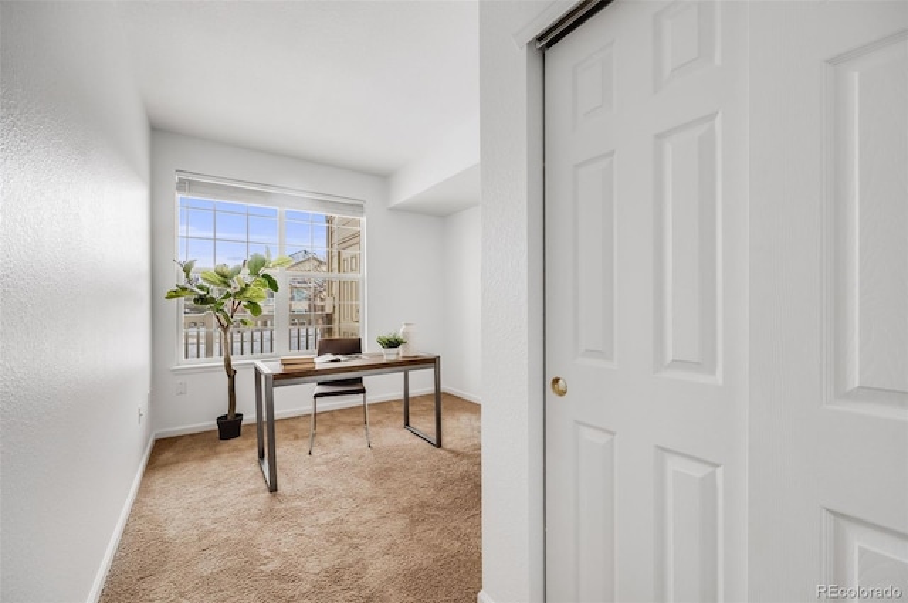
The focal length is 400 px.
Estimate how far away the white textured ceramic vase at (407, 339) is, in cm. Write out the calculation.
Opposite edges: (406, 322), (406, 355)
Actual span ~ 27.2 cm
Span in the image = 355 - 322 = 33 px
Distance = focal length * actual span / span in the image = 400 * 27.2 / 33 = 329.7 cm
